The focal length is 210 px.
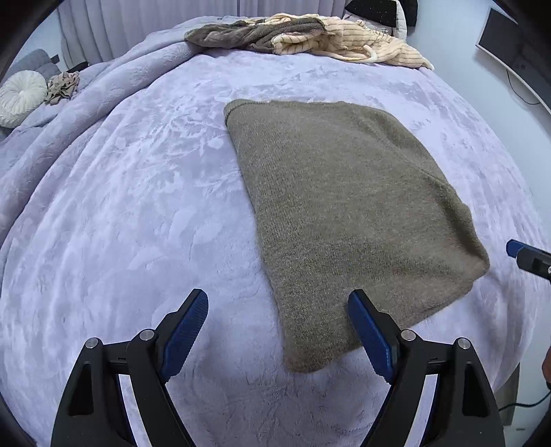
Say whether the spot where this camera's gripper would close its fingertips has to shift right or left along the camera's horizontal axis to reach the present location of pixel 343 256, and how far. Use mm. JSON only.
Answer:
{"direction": "right", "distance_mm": 43}

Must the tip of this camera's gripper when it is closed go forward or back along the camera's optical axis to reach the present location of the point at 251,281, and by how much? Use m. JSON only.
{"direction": "forward", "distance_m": 0.028}

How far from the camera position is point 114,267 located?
161 millimetres

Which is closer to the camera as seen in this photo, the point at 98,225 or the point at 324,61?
the point at 98,225

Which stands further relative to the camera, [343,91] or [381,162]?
[343,91]

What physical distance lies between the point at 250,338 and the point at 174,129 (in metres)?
0.271

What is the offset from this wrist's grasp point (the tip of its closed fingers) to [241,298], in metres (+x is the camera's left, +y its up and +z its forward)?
(0.026, -0.013, 0.022)

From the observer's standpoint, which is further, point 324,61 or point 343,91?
point 324,61

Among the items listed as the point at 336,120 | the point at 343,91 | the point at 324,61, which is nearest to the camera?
the point at 336,120

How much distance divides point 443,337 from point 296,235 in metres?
0.169

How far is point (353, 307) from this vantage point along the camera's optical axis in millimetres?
106

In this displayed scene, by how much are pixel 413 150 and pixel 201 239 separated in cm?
23.8

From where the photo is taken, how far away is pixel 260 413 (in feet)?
0.368

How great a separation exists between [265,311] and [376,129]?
8.71 inches

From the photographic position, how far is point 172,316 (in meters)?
0.084

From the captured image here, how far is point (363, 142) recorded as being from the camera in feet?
0.601

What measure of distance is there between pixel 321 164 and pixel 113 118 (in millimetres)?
392

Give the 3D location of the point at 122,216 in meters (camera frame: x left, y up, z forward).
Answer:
(0.169, 0.021, 0.186)

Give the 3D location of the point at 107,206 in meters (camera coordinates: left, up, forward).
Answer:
(0.200, 0.033, 0.191)

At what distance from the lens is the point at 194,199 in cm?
19.8

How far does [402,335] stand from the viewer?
0.069m

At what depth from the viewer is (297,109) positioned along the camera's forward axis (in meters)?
0.217

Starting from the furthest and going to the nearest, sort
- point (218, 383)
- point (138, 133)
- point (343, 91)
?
point (343, 91)
point (138, 133)
point (218, 383)

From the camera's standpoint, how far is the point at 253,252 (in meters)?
0.170

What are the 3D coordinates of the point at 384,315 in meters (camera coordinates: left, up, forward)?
(-0.050, -0.038, 0.085)

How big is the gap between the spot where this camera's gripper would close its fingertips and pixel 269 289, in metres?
0.027

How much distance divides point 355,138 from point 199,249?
18.0 cm
